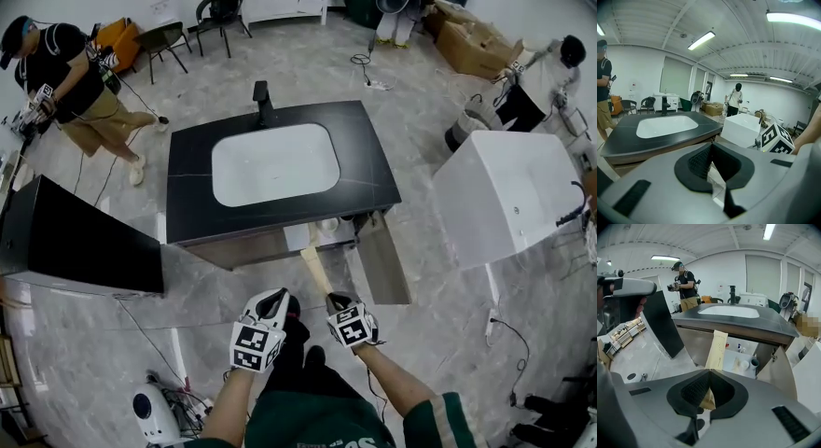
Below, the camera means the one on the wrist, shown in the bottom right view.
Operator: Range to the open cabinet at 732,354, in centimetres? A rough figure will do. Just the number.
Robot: 74
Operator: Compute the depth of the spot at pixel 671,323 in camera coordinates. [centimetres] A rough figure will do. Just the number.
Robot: 97
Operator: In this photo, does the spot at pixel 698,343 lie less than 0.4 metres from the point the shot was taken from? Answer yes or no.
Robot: no
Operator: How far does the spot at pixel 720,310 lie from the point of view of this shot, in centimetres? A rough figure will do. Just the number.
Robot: 62
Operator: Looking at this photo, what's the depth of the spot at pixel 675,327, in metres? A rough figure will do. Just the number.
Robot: 1.06
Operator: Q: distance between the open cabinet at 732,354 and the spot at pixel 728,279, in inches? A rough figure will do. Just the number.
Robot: 125
